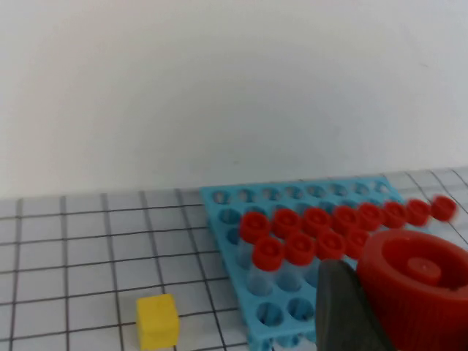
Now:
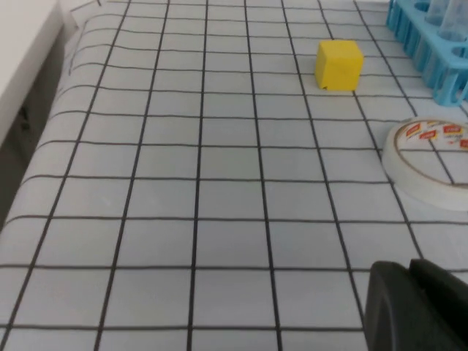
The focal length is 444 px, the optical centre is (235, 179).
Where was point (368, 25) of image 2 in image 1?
[192, 228]
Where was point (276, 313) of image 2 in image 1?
out of view
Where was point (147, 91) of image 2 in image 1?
out of view
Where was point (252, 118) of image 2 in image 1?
out of view
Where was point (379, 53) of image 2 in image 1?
[202, 276]
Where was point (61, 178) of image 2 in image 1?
out of view
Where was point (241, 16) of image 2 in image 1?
[58, 232]
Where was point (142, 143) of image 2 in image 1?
out of view
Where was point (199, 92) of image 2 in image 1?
out of view
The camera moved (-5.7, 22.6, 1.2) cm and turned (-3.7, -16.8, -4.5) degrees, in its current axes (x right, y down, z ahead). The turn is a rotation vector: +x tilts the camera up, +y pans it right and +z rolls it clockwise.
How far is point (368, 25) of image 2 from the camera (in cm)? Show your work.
Same point in image 1: (192, 228)
Lens distortion: small
With the camera's turn undone = (192, 228) rotated by (3.7, 16.8, 4.5) degrees = (321, 201)
Disparity in y = 201 - 25 = 176 px
Pixels from centre = 201 - 179 = 22 px
Depth = (focal length * move down - pixels from centre * move ahead) / disparity = (444 * 22.6 - 22 * 1.2) / 176 = (10034.4 - 26.4) / 176 = 10008 / 176 = 56.9 cm
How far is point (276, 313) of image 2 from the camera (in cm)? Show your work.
Same point in image 1: out of view, so can't triangulate
Depth by eye ~ 26.1 cm
